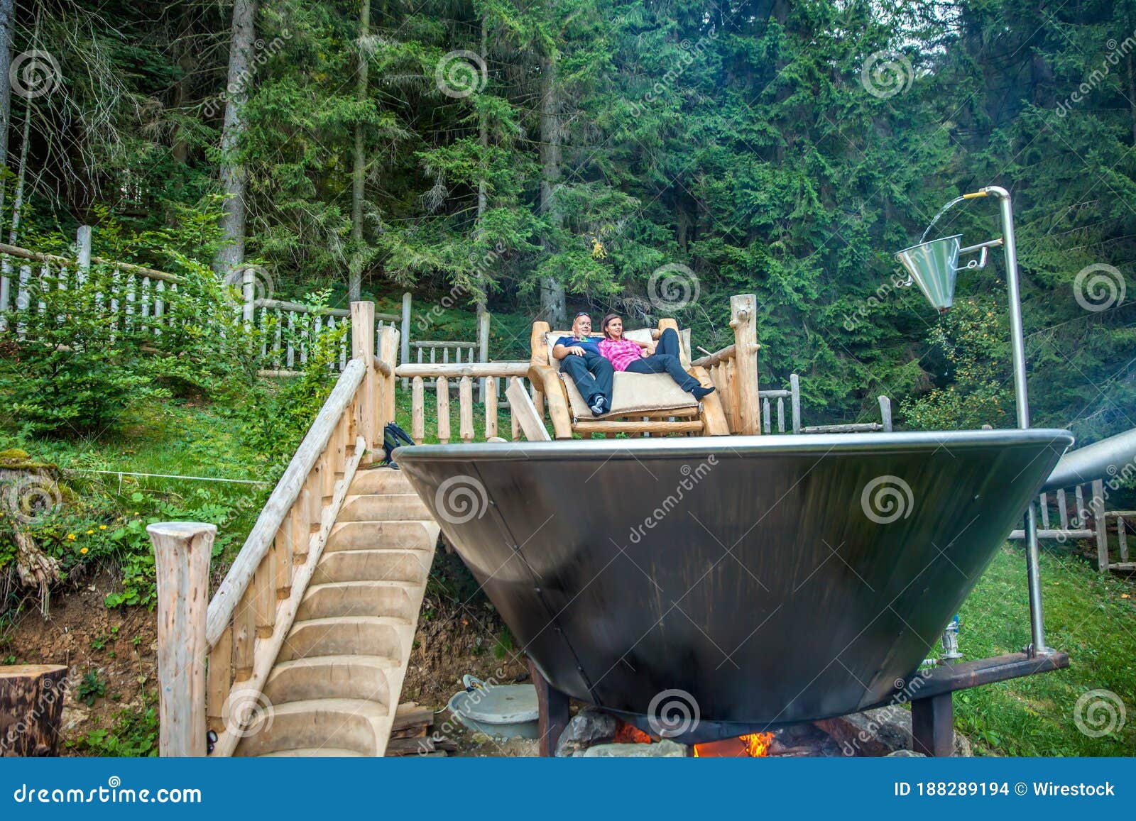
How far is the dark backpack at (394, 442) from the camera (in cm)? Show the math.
Endpoints: (393, 421), (393, 468)
True size ≈ 27.4 cm
Size in the image = 468 − 421 = 47 px
Focal length ≈ 600 px
Distance = focal length × true size ÷ size in the image = 600 × 27.4 ÷ 47 = 349.8 cm
